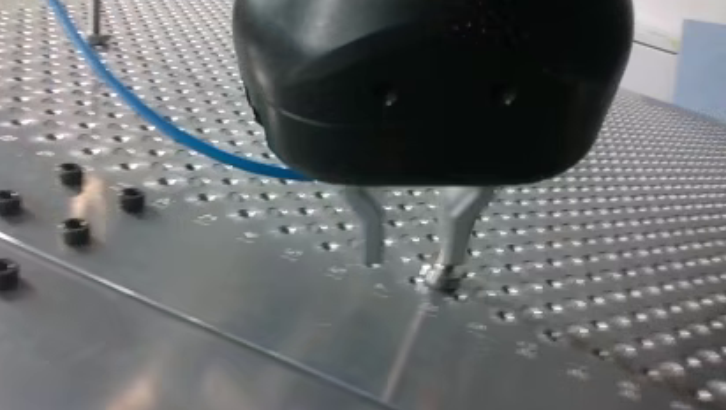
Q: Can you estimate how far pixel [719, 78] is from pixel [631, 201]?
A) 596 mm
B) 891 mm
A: B) 891 mm
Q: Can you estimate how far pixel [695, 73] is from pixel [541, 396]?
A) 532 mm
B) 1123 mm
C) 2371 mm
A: B) 1123 mm
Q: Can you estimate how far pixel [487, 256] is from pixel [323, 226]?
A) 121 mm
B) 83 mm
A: B) 83 mm
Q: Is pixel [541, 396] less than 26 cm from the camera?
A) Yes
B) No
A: A) Yes
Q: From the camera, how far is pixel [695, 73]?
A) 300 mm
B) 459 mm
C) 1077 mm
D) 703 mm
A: C) 1077 mm
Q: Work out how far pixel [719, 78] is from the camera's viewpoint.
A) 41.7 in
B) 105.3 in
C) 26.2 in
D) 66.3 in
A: A) 41.7 in
